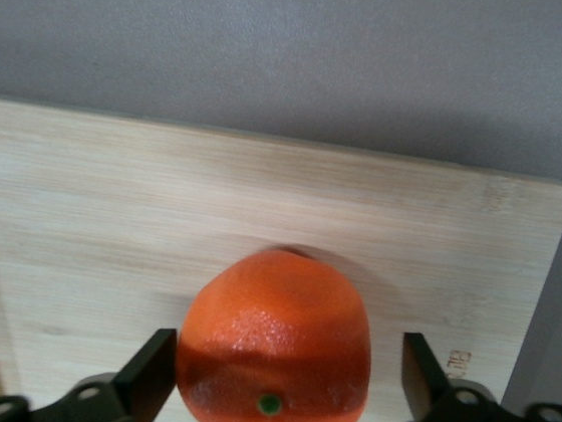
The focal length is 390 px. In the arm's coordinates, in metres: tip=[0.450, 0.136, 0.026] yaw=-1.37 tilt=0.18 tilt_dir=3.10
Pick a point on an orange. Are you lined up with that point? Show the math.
Orange: at (273, 347)
Where the gripper would land: (290, 354)
Offset right in the image ≈ -0.001 m
Offset up in the image ≈ 0.028 m
Image right, in the arm's axes = (cos(yaw), sin(yaw)) = (cos(-1.37), sin(-1.37)) = (0.199, -0.980)
Image up, in the arm's axes = (-sin(yaw), cos(yaw)) = (0.980, 0.199)
Move = offset right × image right + offset up × image up = -0.001 × (0.199, -0.980) + 0.028 × (0.980, 0.199) = (0.027, 0.007) m
Target = tip + move = (0.450, 0.136) + (0.027, 0.007) = (0.477, 0.143) m
Distance to move = √(0.027² + 0.007²) = 0.028 m
Lined up (within 0.02 m)? 0.028 ≥ 0.02, so no
